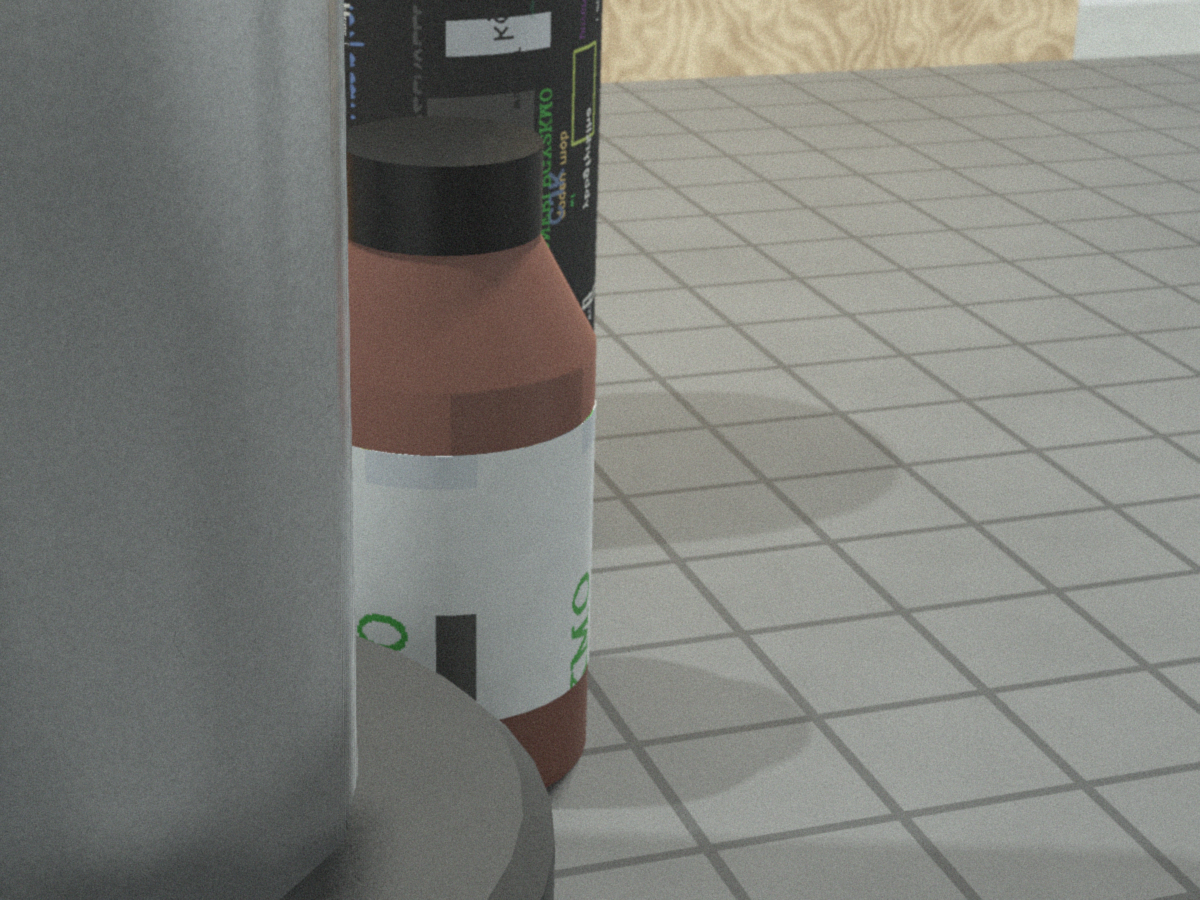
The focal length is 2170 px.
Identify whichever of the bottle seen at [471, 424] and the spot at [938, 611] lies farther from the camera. the spot at [938, 611]
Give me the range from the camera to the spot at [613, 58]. approx. 97.6 centimetres
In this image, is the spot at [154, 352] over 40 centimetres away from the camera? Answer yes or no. no
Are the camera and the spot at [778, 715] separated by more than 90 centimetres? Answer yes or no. no
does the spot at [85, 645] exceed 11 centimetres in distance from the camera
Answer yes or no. yes
